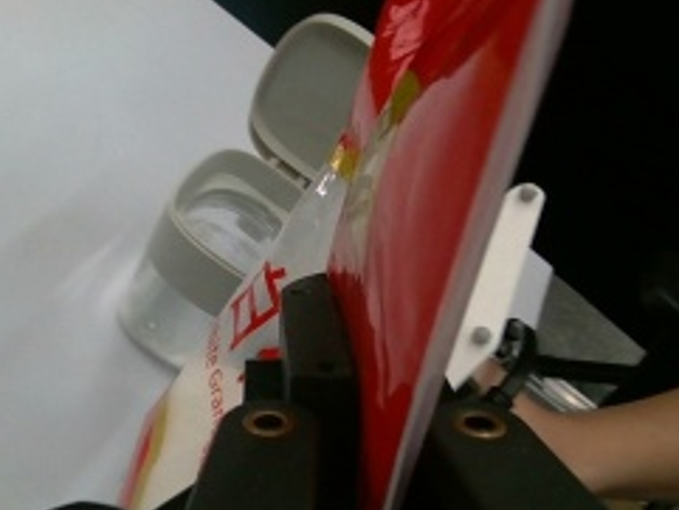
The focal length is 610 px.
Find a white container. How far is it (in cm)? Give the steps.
Position in the image: (235, 198)
Edge pixels: (140, 342), (353, 23)
Apparent size = √((353 − 140)² + (342 − 23)²) = 384 px
Real size ≈ 19.2 cm
Depth = focal length × real size ÷ apparent size = 610 × 19.2 ÷ 384 = 30.5 cm
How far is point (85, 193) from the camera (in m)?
0.39
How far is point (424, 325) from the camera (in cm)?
6.9
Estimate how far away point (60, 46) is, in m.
0.44
